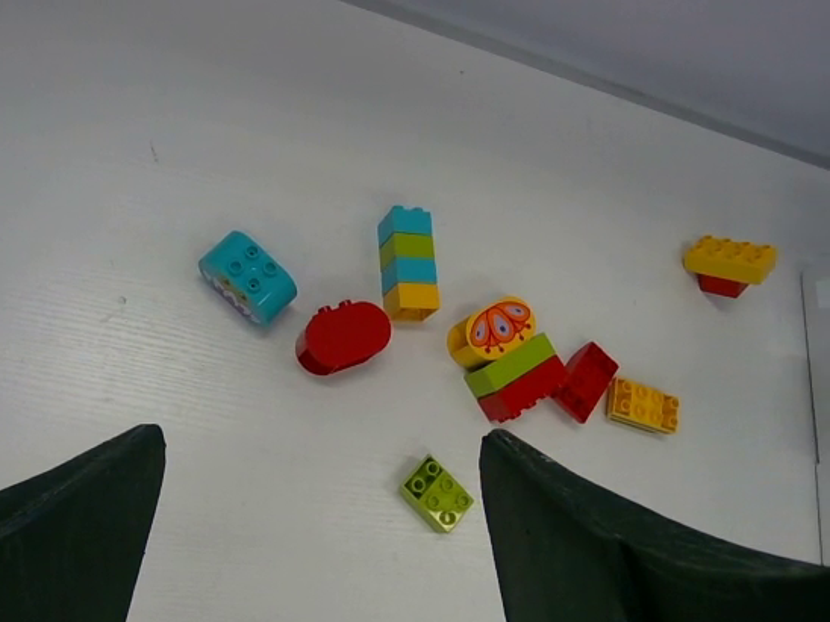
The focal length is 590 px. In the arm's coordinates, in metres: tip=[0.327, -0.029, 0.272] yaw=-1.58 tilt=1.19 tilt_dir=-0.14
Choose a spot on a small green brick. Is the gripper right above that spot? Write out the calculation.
Small green brick: pixel (430, 491)
Where the gripper would land: (210, 503)
Gap right in the picture ≈ 0.146 m
Gap up in the picture ≈ 0.011 m
Picture right, in the arm's axes = (cos(yaw), sin(yaw)) = (cos(-1.58), sin(-1.58)) = (-0.009, -1.000)
Picture up, in the arm's axes = (-sin(yaw), cos(yaw)) = (1.000, -0.009)
Move = gap right * picture right + gap up * picture up = 0.146 * (-0.009, -1.000) + 0.011 * (1.000, -0.009) = (0.010, -0.146) m
New position = tip + move = (0.327, -0.029) + (0.010, -0.146) = (0.337, -0.175) m
Length of the move = sqrt(0.010^2 + (-0.146)^2) = 0.146 m
Lined up (within 0.02 m)? 0.146 >= 0.02, so no
